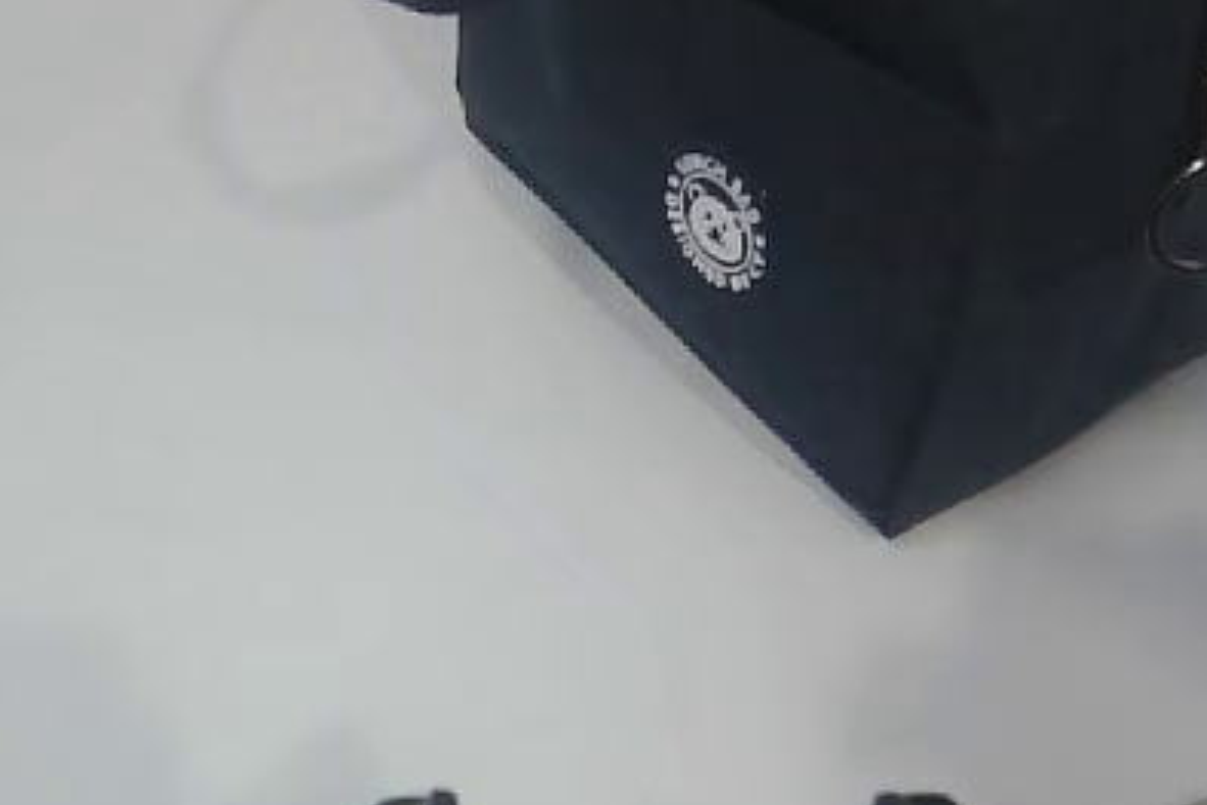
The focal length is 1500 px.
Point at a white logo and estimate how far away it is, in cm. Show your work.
Location: (712, 212)
Edges: (675, 159), (754, 283)
Span in the image = √((754 − 675)² + (283 − 159)²) = 147 px
Actual span ≈ 3.6 cm
Depth = focal length × actual span ÷ span in the image = 1500 × 3.6 ÷ 147 = 36.7 cm
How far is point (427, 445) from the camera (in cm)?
42.7
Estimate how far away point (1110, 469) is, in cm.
39.4
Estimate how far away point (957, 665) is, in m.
0.367
